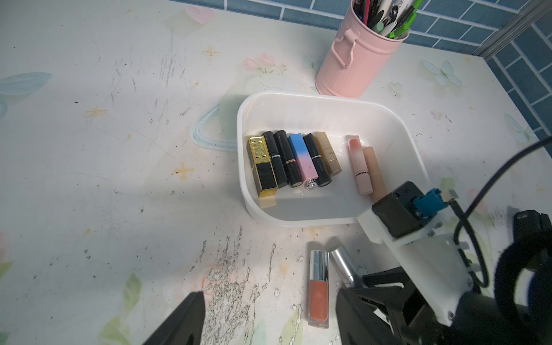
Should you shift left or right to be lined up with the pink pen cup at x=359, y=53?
Right
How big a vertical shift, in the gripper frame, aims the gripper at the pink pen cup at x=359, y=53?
Up: 12.1 cm
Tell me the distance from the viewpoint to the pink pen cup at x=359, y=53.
27.9 cm
